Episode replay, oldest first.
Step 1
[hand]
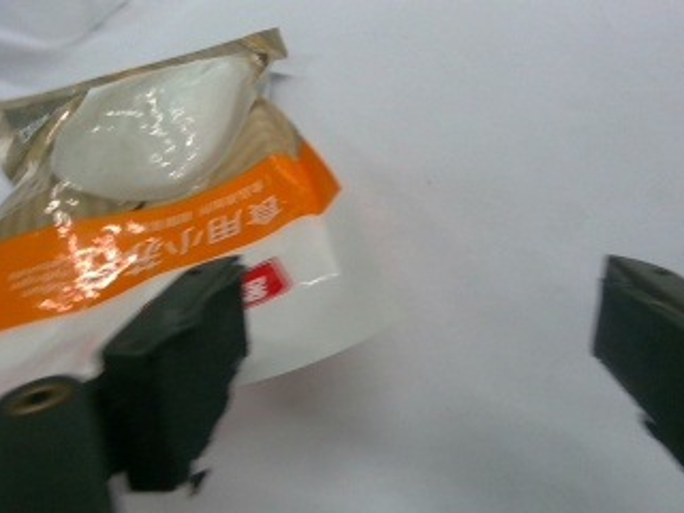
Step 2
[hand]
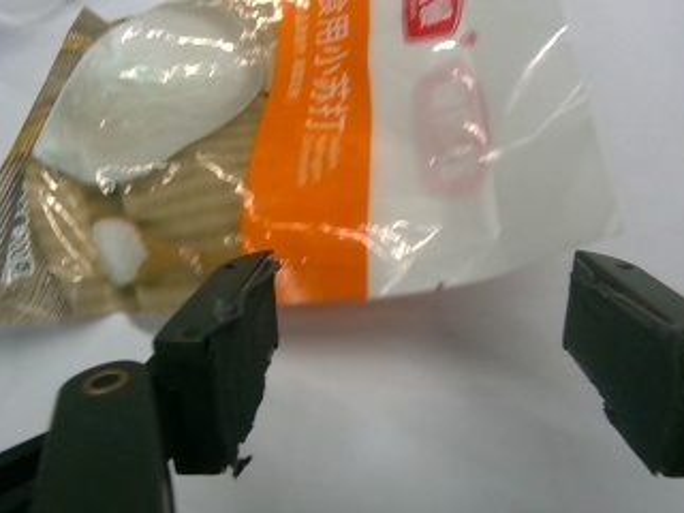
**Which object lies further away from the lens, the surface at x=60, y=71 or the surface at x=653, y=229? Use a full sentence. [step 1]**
Ranking the surface at x=60, y=71 and the surface at x=653, y=229 by depth, the farther comes out as the surface at x=60, y=71.

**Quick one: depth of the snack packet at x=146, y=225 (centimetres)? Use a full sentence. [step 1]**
The camera sees the snack packet at x=146, y=225 at a depth of 16.6 centimeters.

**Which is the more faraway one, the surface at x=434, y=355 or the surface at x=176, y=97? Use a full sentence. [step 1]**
Given the surface at x=434, y=355 and the surface at x=176, y=97, the farther one from the lens is the surface at x=176, y=97.

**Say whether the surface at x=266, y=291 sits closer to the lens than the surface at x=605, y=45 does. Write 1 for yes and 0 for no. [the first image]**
1

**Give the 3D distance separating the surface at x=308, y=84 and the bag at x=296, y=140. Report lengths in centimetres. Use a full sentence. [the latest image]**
The Euclidean distance from the surface at x=308, y=84 to the bag at x=296, y=140 measures 2.4 centimeters.

